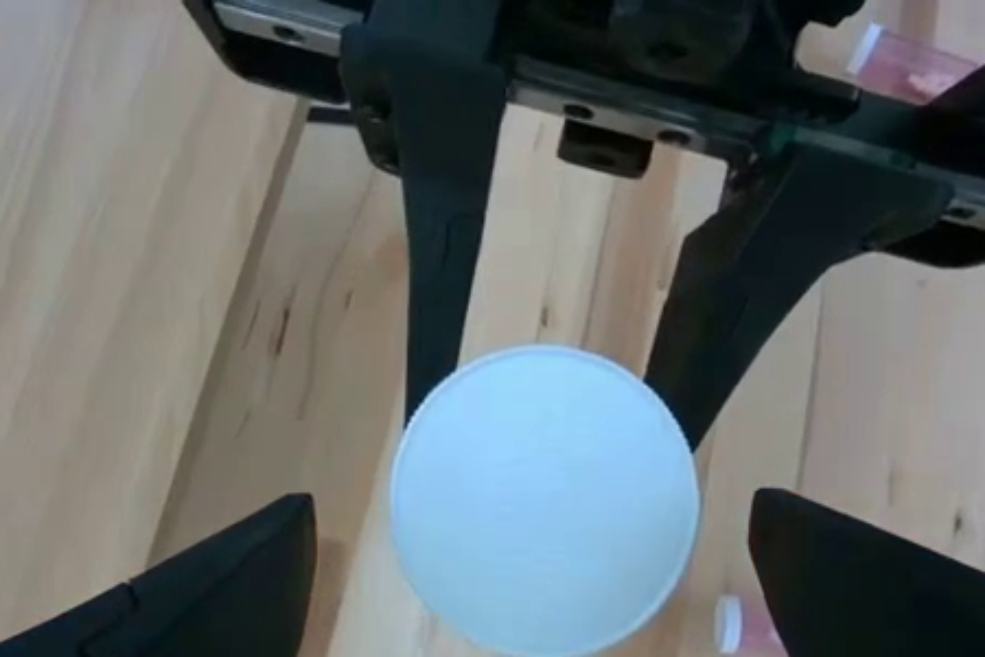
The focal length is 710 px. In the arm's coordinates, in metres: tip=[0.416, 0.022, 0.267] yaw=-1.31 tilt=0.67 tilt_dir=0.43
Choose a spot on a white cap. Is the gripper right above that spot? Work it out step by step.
White cap: at (543, 482)
Spot straight below the gripper: (532, 524)
Offset right in the image ≈ 0.003 m
Offset up in the image ≈ 0.003 m
Image right, in the arm's axes = (cos(yaw), sin(yaw)) = (cos(-1.31), sin(-1.31)) = (0.258, -0.966)
Image up, in the arm's axes = (-sin(yaw), cos(yaw)) = (0.966, 0.258)
Move = offset right * image right + offset up * image up = 0.003 * (0.258, -0.966) + 0.003 * (0.966, 0.258) = (0.004, -0.002) m
Goal = tip + move = (0.416, 0.022) + (0.004, -0.002) = (0.420, 0.020) m
Length of the move = sqrt(0.004^2 + (-0.002)^2) = 0.004 m
Lined up (within 0.02 m)? 0.004 < 0.02, so yes
